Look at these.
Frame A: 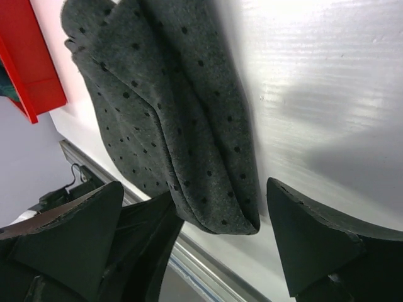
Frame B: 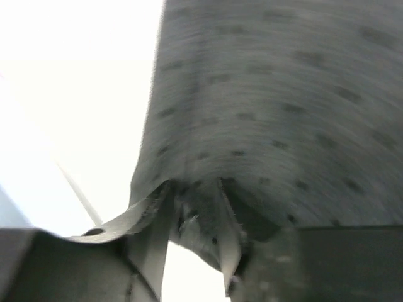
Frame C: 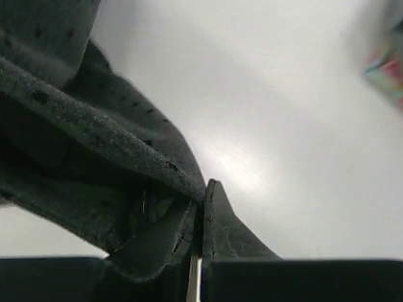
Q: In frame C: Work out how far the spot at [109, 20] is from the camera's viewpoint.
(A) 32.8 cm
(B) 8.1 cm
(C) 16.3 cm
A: A
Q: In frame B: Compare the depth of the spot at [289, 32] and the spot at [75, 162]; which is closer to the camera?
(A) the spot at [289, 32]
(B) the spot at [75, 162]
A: A
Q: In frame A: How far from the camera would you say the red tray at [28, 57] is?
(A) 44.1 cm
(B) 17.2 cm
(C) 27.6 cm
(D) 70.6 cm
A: A
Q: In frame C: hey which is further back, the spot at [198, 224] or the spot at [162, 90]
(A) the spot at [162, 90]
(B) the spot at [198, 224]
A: A
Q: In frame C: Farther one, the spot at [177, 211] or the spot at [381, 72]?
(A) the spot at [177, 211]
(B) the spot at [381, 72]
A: B
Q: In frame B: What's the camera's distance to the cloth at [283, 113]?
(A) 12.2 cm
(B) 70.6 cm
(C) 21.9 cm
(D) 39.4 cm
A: A
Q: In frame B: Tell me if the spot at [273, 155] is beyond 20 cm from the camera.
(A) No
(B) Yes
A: A
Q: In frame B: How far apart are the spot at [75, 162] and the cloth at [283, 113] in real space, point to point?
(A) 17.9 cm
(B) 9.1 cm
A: A
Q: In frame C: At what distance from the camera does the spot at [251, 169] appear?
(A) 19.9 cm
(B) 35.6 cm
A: B
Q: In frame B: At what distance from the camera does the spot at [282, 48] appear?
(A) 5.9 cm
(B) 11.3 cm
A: B
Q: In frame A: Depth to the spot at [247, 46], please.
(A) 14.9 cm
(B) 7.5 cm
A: A
